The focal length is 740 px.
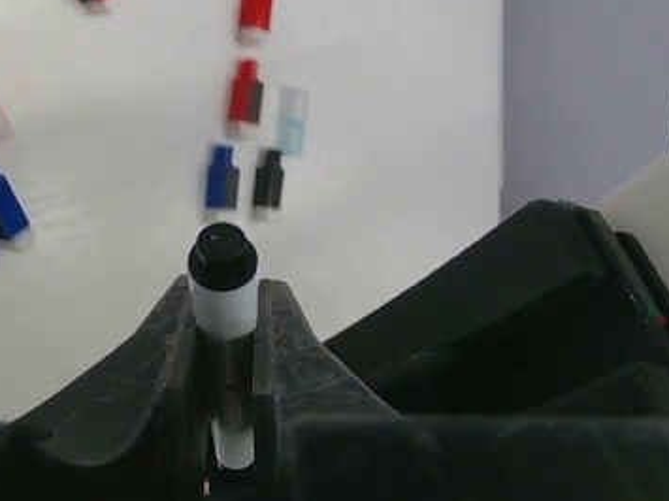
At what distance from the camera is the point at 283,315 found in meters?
0.12

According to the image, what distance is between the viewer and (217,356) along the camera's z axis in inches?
4.52

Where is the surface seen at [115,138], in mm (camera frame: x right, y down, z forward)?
(-96, -49, 315)

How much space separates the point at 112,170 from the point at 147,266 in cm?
5.2

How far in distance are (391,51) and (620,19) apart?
0.947 ft

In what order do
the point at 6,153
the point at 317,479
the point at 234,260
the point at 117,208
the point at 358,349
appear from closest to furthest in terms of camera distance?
the point at 317,479 → the point at 234,260 → the point at 358,349 → the point at 6,153 → the point at 117,208

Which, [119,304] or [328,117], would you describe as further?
[328,117]

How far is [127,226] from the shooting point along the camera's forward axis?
0.33 meters

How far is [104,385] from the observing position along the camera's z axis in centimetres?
8.7

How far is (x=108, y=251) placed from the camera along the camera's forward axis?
1.055ft

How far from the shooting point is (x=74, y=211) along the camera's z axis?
0.30 metres

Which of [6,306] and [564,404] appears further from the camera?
[6,306]

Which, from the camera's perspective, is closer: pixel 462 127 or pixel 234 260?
pixel 234 260

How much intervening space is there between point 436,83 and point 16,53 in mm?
365

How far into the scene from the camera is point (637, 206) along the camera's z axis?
0.17m

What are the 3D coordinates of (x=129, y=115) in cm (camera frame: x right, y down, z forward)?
(-9.2, -6.0, 32.0)

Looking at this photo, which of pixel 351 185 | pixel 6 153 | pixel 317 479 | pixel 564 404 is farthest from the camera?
pixel 351 185

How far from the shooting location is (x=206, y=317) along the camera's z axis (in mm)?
111

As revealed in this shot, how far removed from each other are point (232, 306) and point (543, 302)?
7.7cm

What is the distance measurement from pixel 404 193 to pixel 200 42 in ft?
0.77

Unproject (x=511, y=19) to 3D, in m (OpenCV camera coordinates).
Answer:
(0.171, -0.226, 0.725)

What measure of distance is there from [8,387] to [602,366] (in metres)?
0.23

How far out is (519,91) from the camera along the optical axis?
2.433ft
